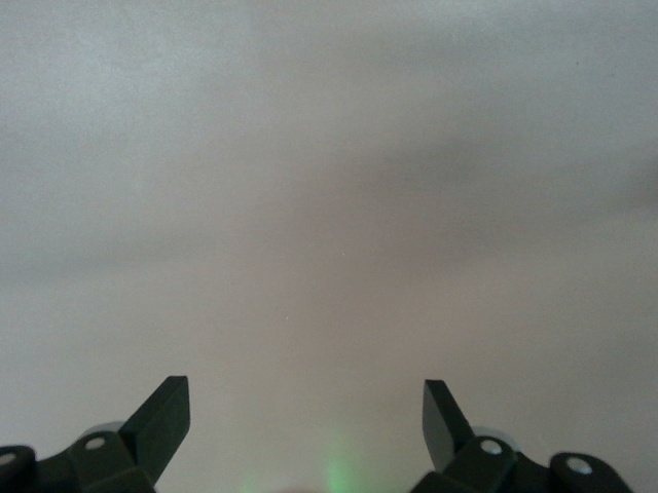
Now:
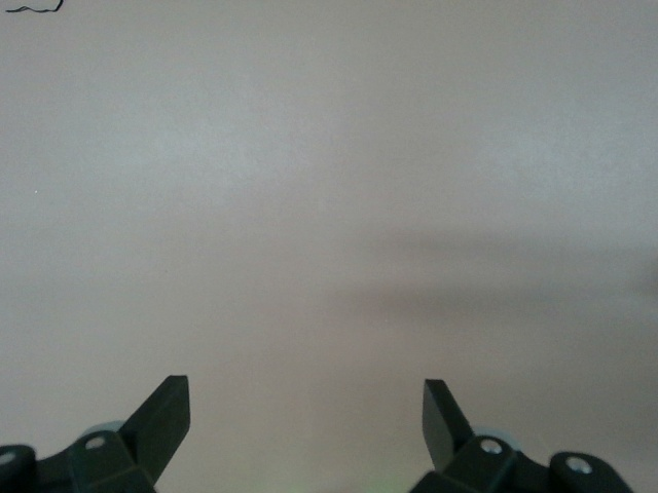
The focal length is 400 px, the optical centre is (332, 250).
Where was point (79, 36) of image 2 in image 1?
out of view
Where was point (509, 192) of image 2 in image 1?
[427, 104]
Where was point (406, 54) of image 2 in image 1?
out of view
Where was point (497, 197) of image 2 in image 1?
[409, 117]
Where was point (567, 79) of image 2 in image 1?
out of view
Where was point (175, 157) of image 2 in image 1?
out of view
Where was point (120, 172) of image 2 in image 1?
out of view
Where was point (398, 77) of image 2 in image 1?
out of view
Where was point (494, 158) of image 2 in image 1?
[392, 52]
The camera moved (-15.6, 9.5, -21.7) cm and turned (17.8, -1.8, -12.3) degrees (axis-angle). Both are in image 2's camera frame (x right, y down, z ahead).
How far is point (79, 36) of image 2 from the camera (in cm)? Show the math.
In image 1: out of view, so can't triangulate
Depth ≈ 57.3 cm
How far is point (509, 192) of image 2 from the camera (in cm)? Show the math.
In image 1: (427, 104)
Lens distortion: small
Corrected for the turn = (427, 104) rotated by (-17.8, 1.8, 12.3) degrees = (450, 256)
Disparity in y = 256 - 192 = 64 px
Pixels from centre = 256 - 250 = 6 px
Depth = (focal length * move down - pixels from centre * move ahead) / disparity = (400 * 9.5 - 6 * (-21.7)) / 64 = (3800 - (-130.2)) / 64 = 3930.2 / 64 = 61.4 cm
